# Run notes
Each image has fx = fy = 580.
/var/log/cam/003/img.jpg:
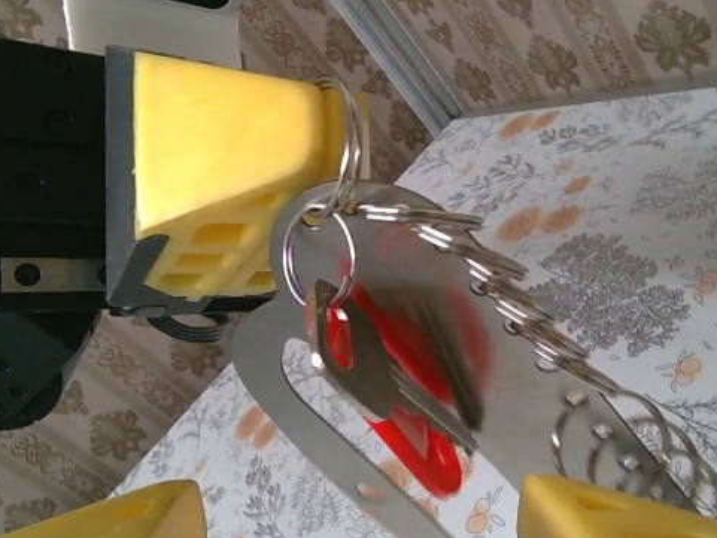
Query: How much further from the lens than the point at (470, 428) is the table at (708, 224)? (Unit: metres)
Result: The gap is 0.241 meters.
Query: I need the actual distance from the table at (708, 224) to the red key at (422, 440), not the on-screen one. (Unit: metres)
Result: approx 0.317 meters
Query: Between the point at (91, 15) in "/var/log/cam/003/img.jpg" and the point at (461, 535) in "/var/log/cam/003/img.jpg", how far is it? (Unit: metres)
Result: Best guess: 0.291 meters.
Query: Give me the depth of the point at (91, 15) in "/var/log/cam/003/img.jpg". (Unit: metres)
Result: That's 0.157 meters.
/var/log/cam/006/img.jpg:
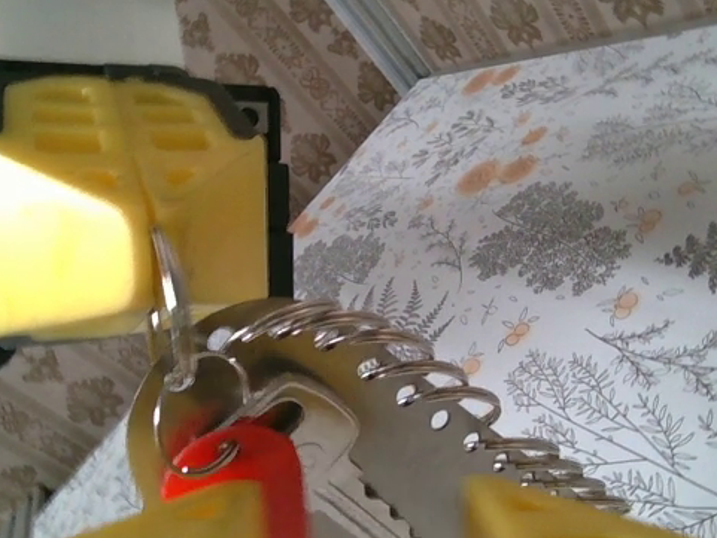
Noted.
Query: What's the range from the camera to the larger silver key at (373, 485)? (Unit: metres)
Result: Around 0.110 meters.
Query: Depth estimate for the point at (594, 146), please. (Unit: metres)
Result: About 0.412 meters from the camera.
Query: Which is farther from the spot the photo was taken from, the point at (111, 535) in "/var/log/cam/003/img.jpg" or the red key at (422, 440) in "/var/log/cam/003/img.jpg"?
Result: I'd go with the red key at (422, 440) in "/var/log/cam/003/img.jpg".
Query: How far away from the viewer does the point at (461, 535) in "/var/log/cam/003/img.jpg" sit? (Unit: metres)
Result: Roughly 0.309 meters.
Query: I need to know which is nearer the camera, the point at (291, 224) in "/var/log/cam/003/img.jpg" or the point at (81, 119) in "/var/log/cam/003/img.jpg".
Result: Pretty sure it's the point at (291, 224) in "/var/log/cam/003/img.jpg".
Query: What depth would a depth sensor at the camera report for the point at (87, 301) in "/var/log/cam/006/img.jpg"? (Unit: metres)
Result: 0.086 meters from the camera.
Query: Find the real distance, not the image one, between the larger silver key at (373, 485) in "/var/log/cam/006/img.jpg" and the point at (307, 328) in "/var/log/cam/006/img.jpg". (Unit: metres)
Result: Close to 0.034 meters.
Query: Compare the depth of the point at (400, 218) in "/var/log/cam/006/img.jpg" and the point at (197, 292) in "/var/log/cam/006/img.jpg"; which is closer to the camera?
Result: It's the point at (197, 292) in "/var/log/cam/006/img.jpg".
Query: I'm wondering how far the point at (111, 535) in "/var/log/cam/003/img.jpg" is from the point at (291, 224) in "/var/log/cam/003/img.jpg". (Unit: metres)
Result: About 0.056 meters apart.
